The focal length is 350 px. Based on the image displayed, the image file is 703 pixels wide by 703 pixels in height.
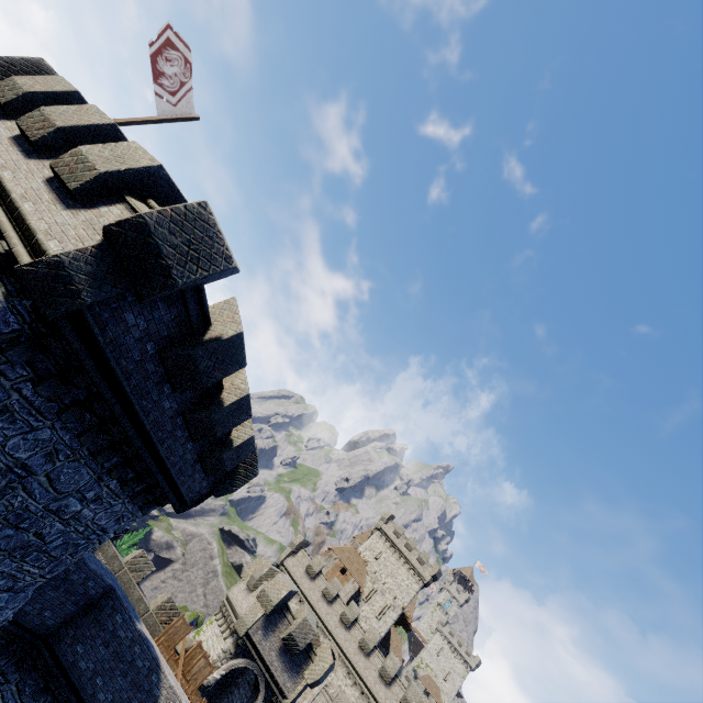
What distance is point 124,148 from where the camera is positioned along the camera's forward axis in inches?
303

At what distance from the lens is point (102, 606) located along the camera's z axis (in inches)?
603

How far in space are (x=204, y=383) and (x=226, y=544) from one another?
86.8 meters

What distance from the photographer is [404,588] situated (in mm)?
51750

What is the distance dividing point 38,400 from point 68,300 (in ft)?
8.93

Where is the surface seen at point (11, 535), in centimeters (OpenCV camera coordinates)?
(-845, 457, 873)

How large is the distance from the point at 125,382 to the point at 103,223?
322cm

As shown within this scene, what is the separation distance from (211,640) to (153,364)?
23.2m

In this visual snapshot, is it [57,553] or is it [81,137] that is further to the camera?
[57,553]

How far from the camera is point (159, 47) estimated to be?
1147cm

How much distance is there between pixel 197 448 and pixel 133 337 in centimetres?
532

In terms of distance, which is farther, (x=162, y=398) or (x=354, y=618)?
(x=354, y=618)

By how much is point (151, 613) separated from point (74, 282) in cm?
2126

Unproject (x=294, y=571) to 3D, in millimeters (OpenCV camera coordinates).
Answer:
(-6493, 25278, 40344)

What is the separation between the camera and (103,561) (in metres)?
18.7

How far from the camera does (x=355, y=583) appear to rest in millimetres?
49281

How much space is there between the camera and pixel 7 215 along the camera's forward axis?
6543 millimetres

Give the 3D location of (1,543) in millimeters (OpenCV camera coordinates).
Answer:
(-8631, 4729, 8672)

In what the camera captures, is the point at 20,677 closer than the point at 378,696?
Yes

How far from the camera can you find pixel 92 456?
8.95 metres

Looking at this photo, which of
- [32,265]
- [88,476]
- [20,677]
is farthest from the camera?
[20,677]

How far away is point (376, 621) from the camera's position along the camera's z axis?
1914 inches

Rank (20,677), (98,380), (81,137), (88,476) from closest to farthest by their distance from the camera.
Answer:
1. (98,380)
2. (81,137)
3. (88,476)
4. (20,677)
